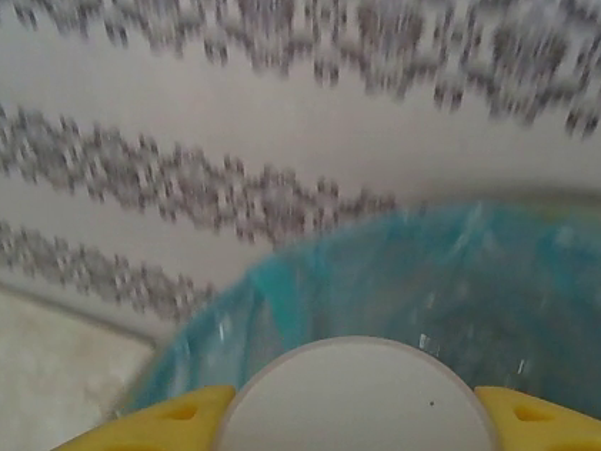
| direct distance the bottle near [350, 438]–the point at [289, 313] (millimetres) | 139 |
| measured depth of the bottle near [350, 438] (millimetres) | 80 |
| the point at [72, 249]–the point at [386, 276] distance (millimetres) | 340 |
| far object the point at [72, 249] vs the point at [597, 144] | point at [72, 249] |
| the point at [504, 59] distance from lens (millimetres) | 229 |
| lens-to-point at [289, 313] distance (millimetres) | 218 |
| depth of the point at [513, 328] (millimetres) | 240 |
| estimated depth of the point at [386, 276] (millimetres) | 231 |
